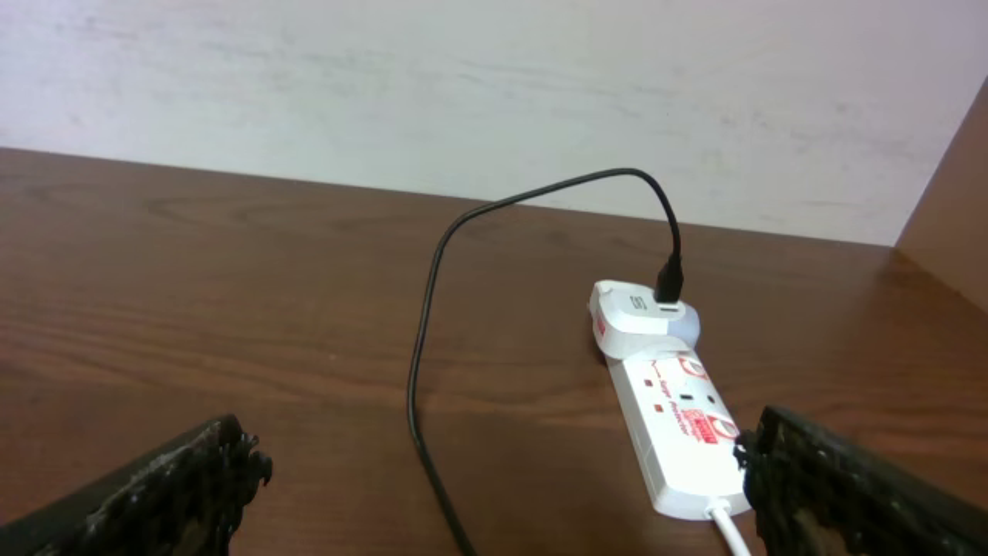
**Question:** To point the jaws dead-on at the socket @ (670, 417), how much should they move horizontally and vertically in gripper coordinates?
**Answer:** Go 108 millimetres to the right and 131 millimetres down.

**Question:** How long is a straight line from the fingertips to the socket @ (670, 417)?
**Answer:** I'd put it at 237 millimetres.

